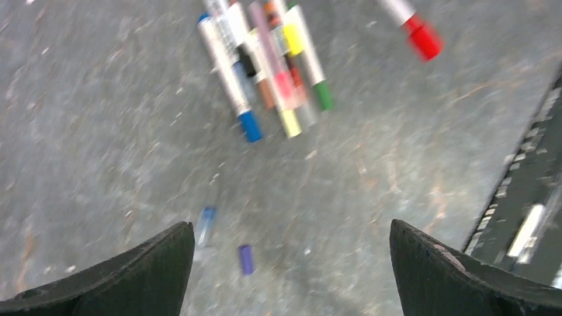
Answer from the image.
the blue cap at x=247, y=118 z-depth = 35.5 cm
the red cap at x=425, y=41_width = 3.1 cm
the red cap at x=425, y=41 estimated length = 5.1 cm
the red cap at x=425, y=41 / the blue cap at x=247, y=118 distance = 22.1 cm
